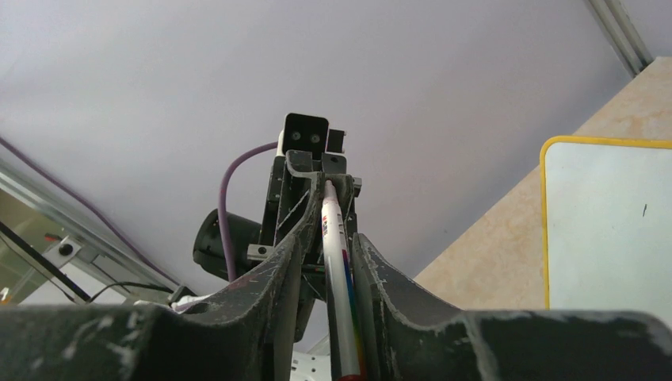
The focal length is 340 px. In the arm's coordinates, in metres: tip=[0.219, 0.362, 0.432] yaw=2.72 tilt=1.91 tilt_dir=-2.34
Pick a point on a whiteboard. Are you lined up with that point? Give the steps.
Whiteboard: pixel (605, 175)
Going straight down, the gripper lands at: (327, 240)
Error right in the image ≈ 0.161 m
Error up in the image ≈ 0.147 m
Image right, in the arm's axes = (cos(yaw), sin(yaw)) = (cos(2.72), sin(2.72)) = (-0.912, 0.409)
Image up, in the arm's axes = (-sin(yaw), cos(yaw)) = (-0.409, -0.912)
Move = error right · image right + error up · image up = 0.161 · (-0.912, 0.409) + 0.147 · (-0.409, -0.912) = (-0.207, -0.068) m
New position = tip + move = (0.219, 0.362) + (-0.207, -0.068) = (0.012, 0.294) m
Length of the move = √((-0.207)² + (-0.068)²) = 0.218 m
Lined up (within 0.02 m)? 0.218 ≥ 0.02, so no
